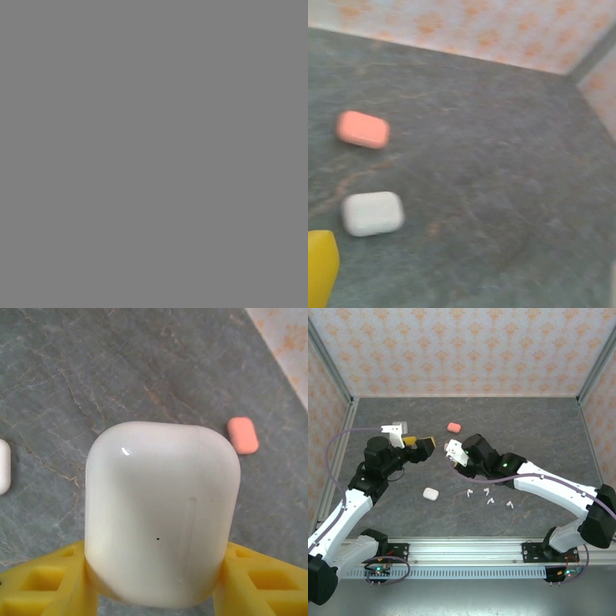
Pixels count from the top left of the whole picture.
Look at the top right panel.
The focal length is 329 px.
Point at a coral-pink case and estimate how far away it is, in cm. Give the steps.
Pixel: (364, 129)
Edges: (336, 123), (389, 136)
Span in pixels = sqrt((389 - 336)^2 + (136 - 123)^2) = 55 px
Real span: about 6.3 cm
Depth = focal length * real span / span in pixels = 329 * 6.3 / 55 = 37.7 cm
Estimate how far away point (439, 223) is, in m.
0.393
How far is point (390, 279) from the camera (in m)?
0.322
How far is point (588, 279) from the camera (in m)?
0.460
